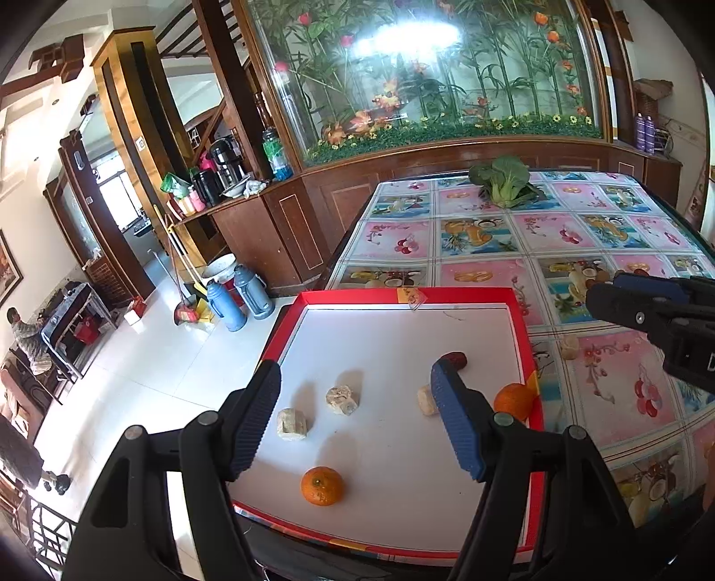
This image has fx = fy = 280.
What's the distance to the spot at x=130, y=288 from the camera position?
Roughly 2493 mm from the viewpoint.
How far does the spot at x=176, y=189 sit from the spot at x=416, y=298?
It comes to 1757 mm.
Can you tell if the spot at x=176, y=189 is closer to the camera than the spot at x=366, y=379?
No.
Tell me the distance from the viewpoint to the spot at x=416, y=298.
It's about 297 mm away.
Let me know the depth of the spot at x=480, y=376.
Approximately 220 mm.
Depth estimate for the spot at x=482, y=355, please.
235 mm.
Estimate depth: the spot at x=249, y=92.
It's roughly 1168 mm from the lens.
